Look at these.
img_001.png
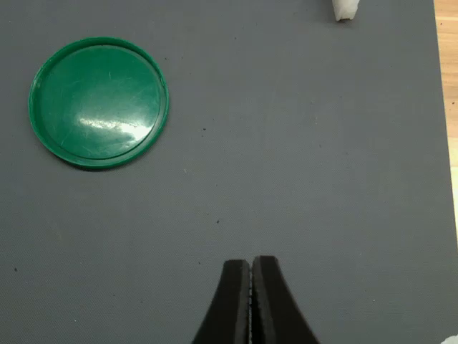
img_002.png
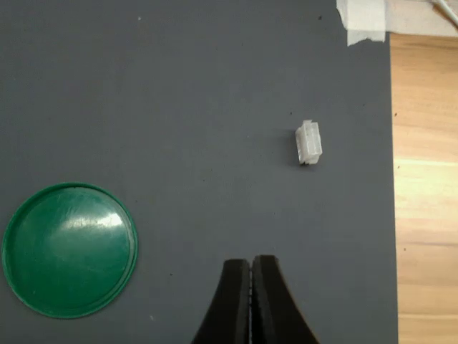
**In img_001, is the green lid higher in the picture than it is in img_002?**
yes

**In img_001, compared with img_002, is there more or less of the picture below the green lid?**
more

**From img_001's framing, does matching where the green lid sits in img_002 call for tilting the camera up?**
yes

